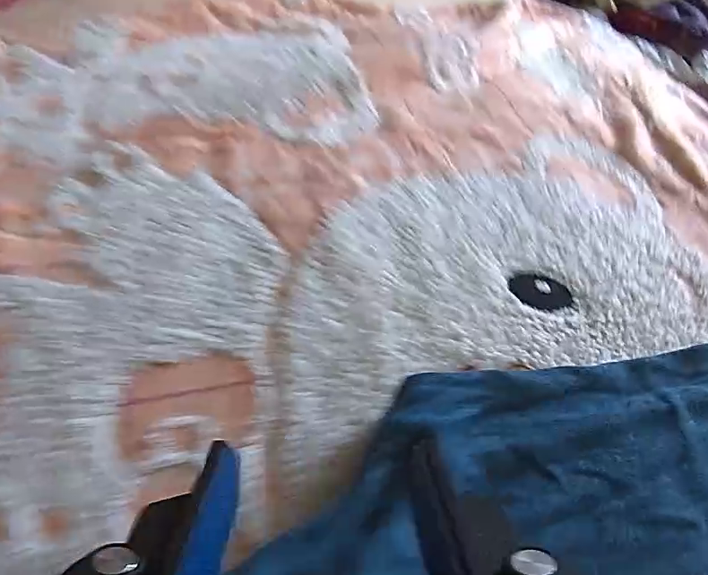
Given 7 cm, is pixel 666,536 nearer the camera than that?
no
Checking: how far is pixel 140,198 from my camera right now, in cm? Leave out the unit.
24.5
Pixel 255,161 is it farther from camera than pixel 283,326?
yes
I'd like the distance from the camera to pixel 670,184. Use cm. Leave out the unit.
33.0
Along the viewing direction, how far away is pixel 592,152, in cm? Leave out the unit.
34.4
What's the distance from my viewpoint to pixel 61,135, in cm? Leave out the unit.
28.4
